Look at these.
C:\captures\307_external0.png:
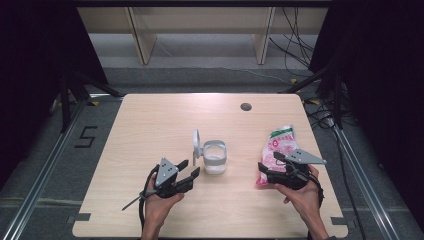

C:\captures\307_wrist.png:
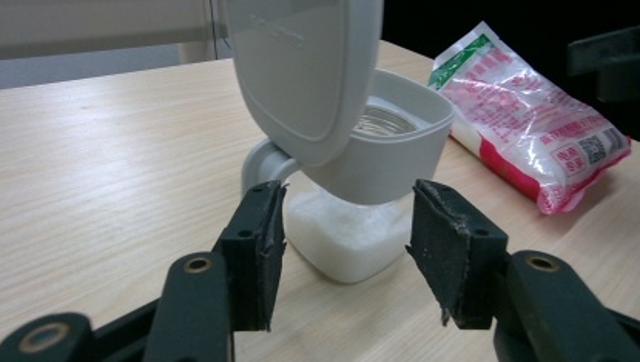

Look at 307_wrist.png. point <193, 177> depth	10.7 inches.
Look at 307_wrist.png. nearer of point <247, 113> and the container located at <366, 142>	The container located at <366, 142>.
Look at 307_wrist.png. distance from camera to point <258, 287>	2.9 inches.
